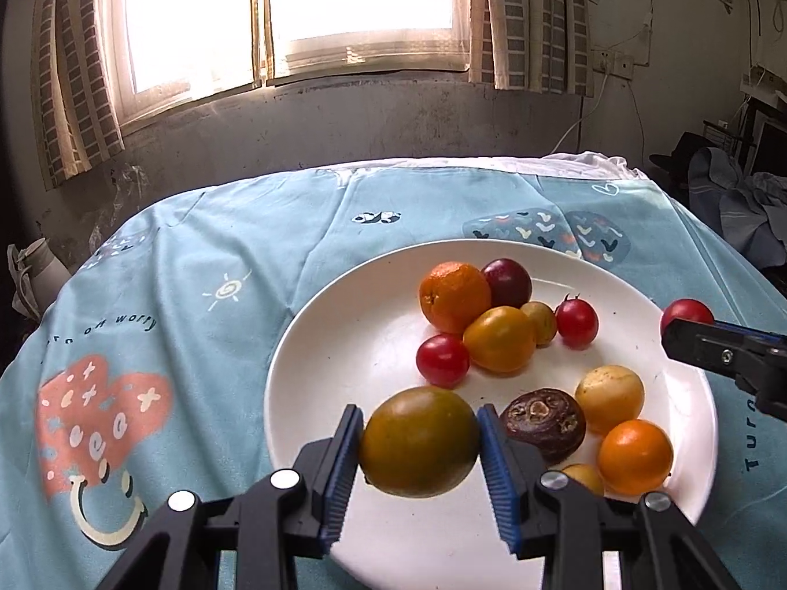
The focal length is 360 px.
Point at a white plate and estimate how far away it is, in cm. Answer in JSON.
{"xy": [325, 354], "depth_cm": 20.7}
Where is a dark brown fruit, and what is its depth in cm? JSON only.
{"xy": [545, 426], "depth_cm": 15.6}
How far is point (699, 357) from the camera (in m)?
0.112
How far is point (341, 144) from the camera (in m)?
0.877
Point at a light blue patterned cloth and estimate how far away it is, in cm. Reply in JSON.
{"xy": [187, 302], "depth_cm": 25.3}
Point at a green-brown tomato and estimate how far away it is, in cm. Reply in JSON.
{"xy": [419, 442], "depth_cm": 10.1}
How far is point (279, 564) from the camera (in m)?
0.050
